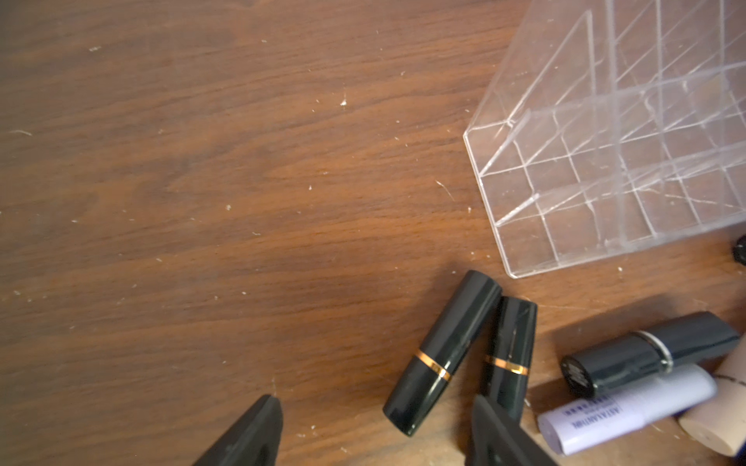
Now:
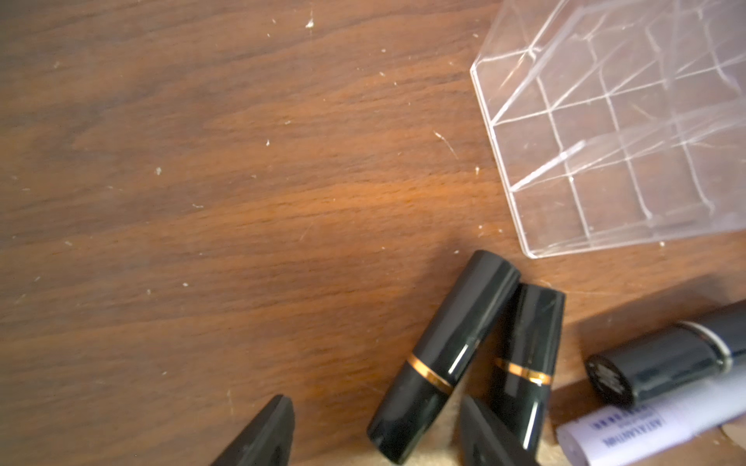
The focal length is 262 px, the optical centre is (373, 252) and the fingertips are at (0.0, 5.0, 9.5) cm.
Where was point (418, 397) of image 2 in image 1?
[421, 388]
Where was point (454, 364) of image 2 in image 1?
[450, 360]
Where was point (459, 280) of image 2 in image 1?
[454, 294]
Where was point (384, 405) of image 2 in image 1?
[395, 394]
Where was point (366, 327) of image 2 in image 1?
[382, 330]
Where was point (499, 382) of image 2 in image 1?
[488, 374]
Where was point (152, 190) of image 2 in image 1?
[223, 221]
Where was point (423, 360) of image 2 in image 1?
[427, 356]
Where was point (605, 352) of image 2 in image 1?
[574, 354]
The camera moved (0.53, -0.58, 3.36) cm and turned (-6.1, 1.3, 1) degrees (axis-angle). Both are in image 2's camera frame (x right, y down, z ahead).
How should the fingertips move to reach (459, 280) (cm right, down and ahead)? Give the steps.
Same point in image 1: (454, 294)
Lens distortion: small, but non-square pixels can throw off triangulation
Depth ≈ 10.6 cm
Right of the camera = (x - centre x) × depth / focal length = (459 - 373) × 10.6 / 262 = 3.5 cm
Down from the camera = (y - centre y) × depth / focal length = (280 - 252) × 10.6 / 262 = 1.1 cm
From the fingertips = (right, down, depth) - fingertips = (3.5, 1.1, 10.6) - (0.0, 5.0, 9.5) = (3.5, -3.9, 1.1) cm
Would the fingertips close on that exact spot? no
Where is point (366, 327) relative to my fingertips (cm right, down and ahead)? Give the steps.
Same point in image 1: (382, 330)
Lens distortion: small
Without the rotation = (382, 330) rotated by (6.1, -1.3, -1) degrees = (377, 300)
Shift in y = 300 - 327 = -27 px
Pixels from centre = 300 - 252 = 48 px
Depth = (focal length × move down - pixels from centre × move ahead) / shift = (262 × (-0.58) - 48 × 3.36) / (-27) = (-151.96 - 161.28) / (-27) = -313.24 / (-27) = 11.6 cm
Right of the camera ≈ -0.3 cm
Down from the camera ≈ 3.1 cm
From the fingertips = (right, down, depth) - fingertips = (-0.3, 3.1, 11.6) - (0.0, 5.0, 9.5) = (-0.3, -1.9, 2.1) cm
Would the fingertips close on that exact spot? no
